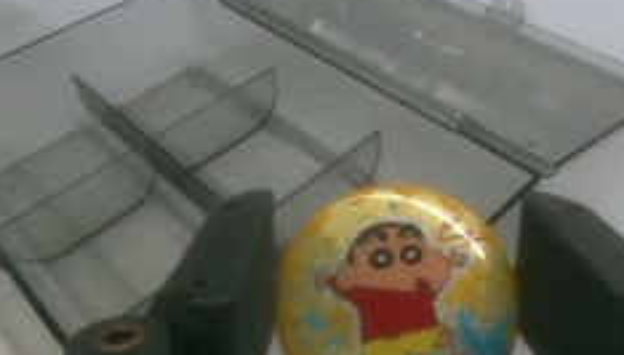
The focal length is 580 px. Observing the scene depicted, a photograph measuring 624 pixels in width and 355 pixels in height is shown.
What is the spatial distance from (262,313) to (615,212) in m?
0.171

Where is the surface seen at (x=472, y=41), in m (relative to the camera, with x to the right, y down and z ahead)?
(0.081, -0.068, 0.287)

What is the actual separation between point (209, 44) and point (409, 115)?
12.0cm

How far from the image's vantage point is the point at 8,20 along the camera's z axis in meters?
0.333

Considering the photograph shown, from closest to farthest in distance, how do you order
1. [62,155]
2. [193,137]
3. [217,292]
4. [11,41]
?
1. [217,292]
2. [193,137]
3. [62,155]
4. [11,41]

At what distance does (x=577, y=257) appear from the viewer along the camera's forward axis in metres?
0.074

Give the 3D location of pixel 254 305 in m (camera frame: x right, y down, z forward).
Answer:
(-0.008, 0.018, 0.079)

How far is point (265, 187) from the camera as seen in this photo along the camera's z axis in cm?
22.7

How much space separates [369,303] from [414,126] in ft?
0.385

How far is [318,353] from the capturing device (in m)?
0.086

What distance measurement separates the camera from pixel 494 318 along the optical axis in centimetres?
8.4

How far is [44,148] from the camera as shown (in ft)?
0.831

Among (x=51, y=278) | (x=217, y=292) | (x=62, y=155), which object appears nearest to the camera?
(x=217, y=292)

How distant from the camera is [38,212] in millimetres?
228

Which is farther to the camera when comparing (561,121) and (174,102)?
(174,102)

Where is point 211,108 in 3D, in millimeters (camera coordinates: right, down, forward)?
(-38, -27, 227)

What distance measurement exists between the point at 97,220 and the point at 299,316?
0.156 metres

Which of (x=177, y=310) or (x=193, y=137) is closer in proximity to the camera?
(x=177, y=310)

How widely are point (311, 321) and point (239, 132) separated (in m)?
0.166

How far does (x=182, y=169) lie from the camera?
20.5 centimetres

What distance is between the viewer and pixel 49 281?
0.671 ft

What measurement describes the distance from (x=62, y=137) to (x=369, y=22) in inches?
6.24

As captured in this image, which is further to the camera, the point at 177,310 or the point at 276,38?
the point at 276,38
